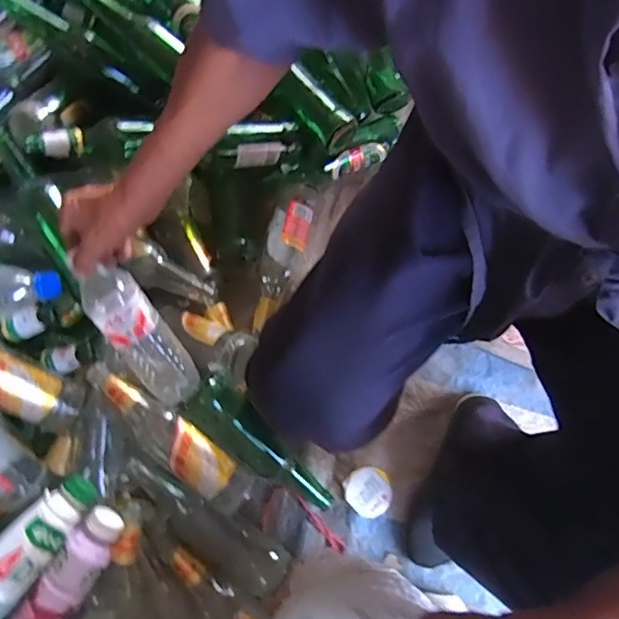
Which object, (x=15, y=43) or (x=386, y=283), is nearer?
(x=386, y=283)

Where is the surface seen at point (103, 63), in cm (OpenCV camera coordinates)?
(-30.5, -36.5, 77.5)

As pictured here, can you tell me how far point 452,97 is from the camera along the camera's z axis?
1.006ft

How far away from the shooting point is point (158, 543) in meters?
0.718

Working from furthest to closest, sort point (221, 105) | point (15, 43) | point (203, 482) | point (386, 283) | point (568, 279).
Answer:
point (15, 43), point (203, 482), point (221, 105), point (568, 279), point (386, 283)

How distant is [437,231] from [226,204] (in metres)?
0.522

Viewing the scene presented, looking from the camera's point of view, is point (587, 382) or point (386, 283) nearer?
point (386, 283)

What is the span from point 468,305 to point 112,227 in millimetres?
358

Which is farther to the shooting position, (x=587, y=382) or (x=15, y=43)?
(x=15, y=43)

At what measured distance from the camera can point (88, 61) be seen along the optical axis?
0.762 meters

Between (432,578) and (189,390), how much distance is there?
17.48 inches

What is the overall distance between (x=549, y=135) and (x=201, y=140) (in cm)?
31.5

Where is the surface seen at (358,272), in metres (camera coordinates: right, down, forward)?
(0.035, -0.027, 0.375)

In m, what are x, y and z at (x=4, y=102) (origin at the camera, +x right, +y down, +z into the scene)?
(-0.433, -0.294, 0.742)

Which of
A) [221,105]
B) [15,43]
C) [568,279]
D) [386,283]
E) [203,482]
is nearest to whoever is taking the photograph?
[386,283]

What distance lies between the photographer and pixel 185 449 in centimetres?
67.3

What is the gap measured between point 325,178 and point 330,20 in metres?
0.542

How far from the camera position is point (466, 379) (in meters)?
0.810

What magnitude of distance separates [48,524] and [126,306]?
269 mm

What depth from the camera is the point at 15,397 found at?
0.629 meters

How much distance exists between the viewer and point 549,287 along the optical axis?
425mm

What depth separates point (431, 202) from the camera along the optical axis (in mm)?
411

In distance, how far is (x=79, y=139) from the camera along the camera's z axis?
2.345ft
